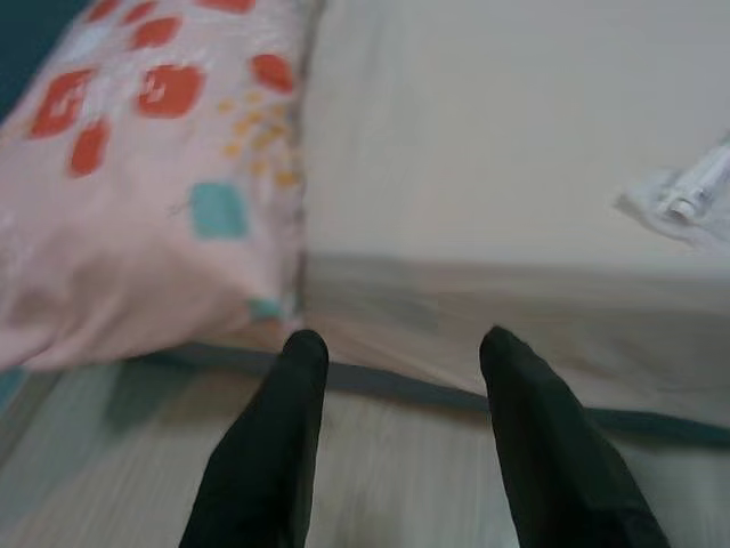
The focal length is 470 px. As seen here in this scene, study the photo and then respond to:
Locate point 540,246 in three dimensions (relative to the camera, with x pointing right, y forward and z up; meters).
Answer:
(0.170, 0.460, 0.026)

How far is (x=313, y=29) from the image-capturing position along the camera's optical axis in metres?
0.724

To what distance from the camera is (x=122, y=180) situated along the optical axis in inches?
16.89

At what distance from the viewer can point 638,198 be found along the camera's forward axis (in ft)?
1.422

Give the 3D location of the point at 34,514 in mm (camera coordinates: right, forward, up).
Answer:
(-646, 896, -468)

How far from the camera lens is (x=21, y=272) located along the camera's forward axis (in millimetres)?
424

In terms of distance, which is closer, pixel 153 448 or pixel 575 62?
pixel 575 62

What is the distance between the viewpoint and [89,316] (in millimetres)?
433

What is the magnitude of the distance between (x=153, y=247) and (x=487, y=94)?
0.411 metres

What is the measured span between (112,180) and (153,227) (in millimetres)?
73

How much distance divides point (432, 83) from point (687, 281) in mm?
366

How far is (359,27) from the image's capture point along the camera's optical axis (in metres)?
0.695

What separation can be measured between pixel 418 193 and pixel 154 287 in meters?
0.283

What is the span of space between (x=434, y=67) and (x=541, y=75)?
0.448ft

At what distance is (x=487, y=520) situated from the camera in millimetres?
695

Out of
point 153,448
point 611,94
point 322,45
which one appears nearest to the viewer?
point 611,94

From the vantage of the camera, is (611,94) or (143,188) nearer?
(143,188)

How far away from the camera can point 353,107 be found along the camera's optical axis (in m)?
0.603

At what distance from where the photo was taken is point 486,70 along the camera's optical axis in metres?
0.578

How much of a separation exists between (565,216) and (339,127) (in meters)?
0.296

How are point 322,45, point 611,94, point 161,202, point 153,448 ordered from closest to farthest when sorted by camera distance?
point 161,202 < point 611,94 < point 322,45 < point 153,448

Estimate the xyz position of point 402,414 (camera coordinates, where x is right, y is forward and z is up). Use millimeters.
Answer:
(58, 805, -247)
